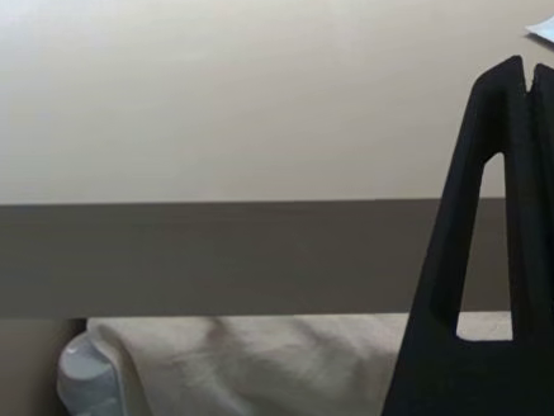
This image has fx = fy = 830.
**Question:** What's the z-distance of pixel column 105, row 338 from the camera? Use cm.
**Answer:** About 79.3 cm

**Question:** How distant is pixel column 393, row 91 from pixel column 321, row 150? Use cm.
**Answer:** About 6.2 cm

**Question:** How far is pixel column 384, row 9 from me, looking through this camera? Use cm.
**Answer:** About 53.9 cm

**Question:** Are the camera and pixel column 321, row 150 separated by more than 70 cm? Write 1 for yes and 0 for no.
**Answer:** 0

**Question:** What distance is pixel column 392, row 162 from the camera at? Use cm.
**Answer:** About 43.1 cm

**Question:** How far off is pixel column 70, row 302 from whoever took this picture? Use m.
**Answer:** About 0.514 m

